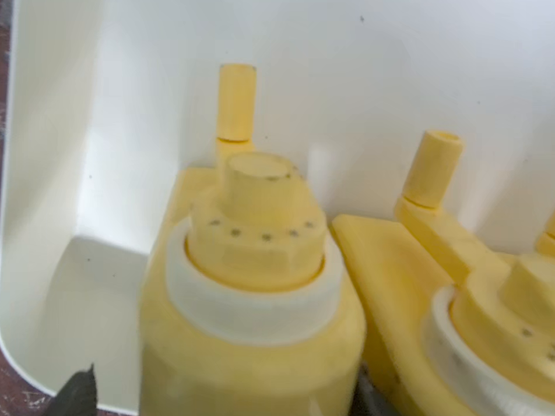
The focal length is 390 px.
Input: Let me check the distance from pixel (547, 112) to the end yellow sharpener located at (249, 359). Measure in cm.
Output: 13.3 cm or so.
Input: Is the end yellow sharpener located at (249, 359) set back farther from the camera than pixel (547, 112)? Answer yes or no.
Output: No
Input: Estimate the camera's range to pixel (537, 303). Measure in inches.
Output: Around 3.3 in.
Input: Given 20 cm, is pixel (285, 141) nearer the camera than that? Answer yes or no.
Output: Yes
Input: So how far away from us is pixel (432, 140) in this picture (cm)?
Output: Its depth is about 13.6 cm.
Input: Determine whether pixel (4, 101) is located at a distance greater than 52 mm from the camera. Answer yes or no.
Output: Yes
